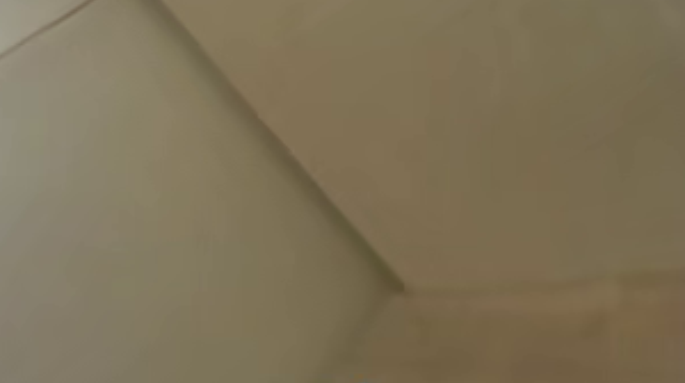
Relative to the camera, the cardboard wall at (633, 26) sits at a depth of 58.5 cm.
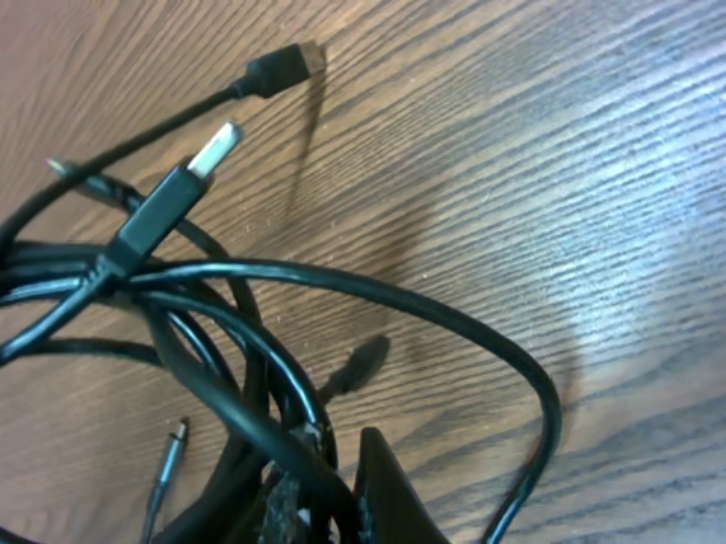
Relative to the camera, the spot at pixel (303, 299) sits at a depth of 20.4 cm.
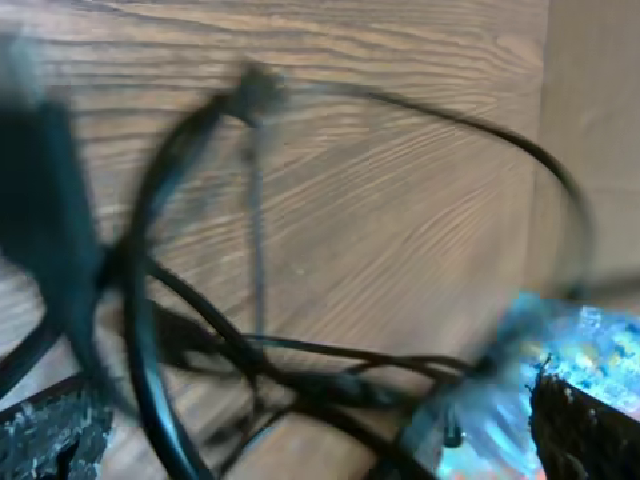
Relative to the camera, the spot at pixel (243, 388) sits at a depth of 24.1 cm.
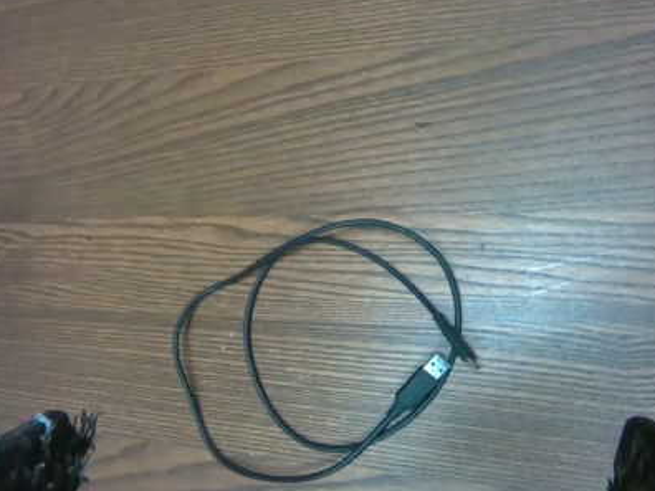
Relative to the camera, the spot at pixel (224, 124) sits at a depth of 41.5 cm.
